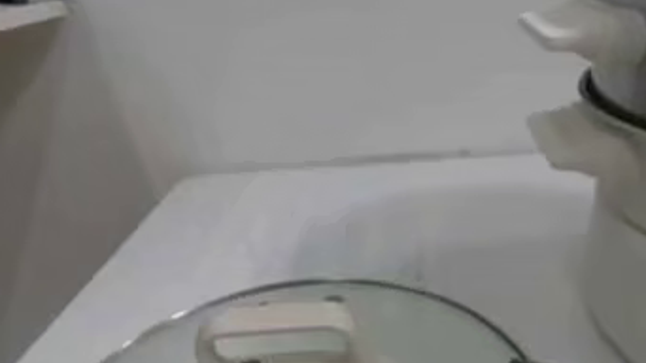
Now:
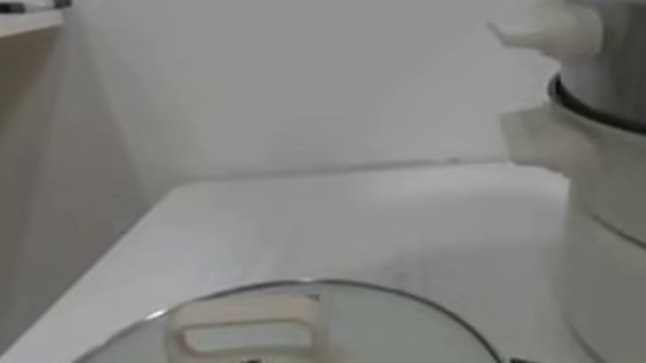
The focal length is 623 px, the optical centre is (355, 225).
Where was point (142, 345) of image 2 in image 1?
[169, 350]
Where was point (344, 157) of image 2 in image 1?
[354, 149]
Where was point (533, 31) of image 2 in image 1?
[576, 34]
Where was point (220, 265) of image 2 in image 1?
[235, 263]
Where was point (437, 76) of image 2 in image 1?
[448, 67]
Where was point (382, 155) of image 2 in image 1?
[392, 147]
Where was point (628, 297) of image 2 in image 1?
out of view
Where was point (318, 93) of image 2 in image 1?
[327, 85]
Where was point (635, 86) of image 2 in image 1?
out of view
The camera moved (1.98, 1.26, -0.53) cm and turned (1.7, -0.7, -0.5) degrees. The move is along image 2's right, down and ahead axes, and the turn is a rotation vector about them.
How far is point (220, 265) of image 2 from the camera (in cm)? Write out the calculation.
Match in image 1: (235, 263)
Lens distortion: small
With the camera's turn undone = (235, 263) rotated by (-1.7, 0.7, 0.5) degrees = (242, 280)
Disparity in x = 242 - 220 = 22 px
Pixels from centre = 242 - 355 = -113 px
Depth = (focal length · move right - pixels from centre · move ahead) / disparity = (623 · 1.98 - (-113) · (-0.53)) / 22 = (1233.54 - 59.89) / 22 = 1173.65 / 22 = 53.3 cm
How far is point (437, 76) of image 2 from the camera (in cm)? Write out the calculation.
Match in image 1: (448, 67)
Lens distortion: small
With the camera's turn undone = (448, 67) rotated by (-1.7, 0.7, 0.5) degrees = (456, 87)
Disparity in x = 456 - 437 = 19 px
Pixels from centre = 456 - 355 = 101 px
Depth = (focal length · move right - pixels from centre · move ahead) / disparity = (623 · 1.98 - 101 · (-0.53)) / 19 = (1233.54 - (-53.53)) / 19 = 1287.07 / 19 = 67.7 cm
